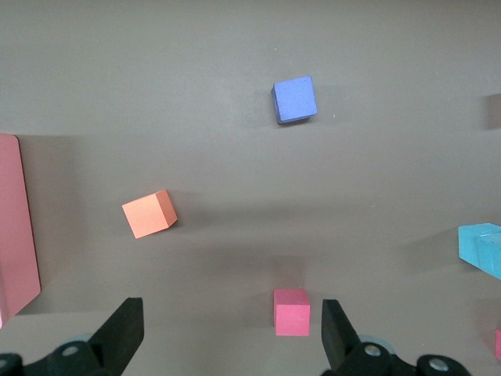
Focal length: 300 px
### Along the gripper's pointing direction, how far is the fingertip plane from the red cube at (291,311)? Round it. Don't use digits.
Thirty-four centimetres.

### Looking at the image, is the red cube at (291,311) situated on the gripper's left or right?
Right.

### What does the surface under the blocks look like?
Plain, smooth grey

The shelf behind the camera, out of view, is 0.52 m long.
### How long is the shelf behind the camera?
0.52 m

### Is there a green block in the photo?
No, there is no green block in view.

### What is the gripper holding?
Nothing, it is empty.

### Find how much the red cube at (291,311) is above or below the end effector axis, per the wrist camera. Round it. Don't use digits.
Down: seventeen centimetres.

